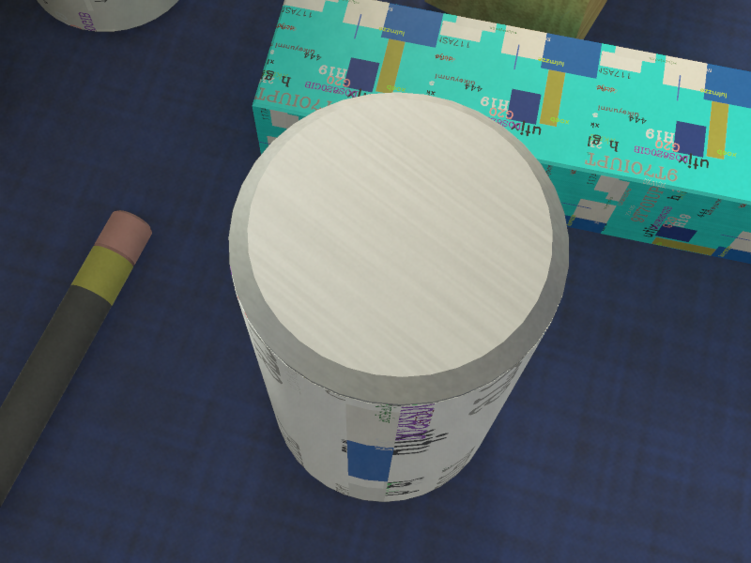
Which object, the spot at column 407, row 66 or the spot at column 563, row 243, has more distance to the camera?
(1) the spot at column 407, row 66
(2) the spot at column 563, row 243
1

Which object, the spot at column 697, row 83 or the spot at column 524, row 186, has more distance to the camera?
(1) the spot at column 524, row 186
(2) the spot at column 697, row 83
2

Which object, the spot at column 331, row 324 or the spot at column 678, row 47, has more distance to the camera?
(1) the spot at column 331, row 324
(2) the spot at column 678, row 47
2

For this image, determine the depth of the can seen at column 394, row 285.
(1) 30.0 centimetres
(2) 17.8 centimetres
2

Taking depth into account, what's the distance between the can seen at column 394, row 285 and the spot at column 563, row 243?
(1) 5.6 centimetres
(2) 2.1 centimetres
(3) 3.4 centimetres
3

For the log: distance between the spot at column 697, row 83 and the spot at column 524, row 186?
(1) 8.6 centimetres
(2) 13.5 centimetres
2

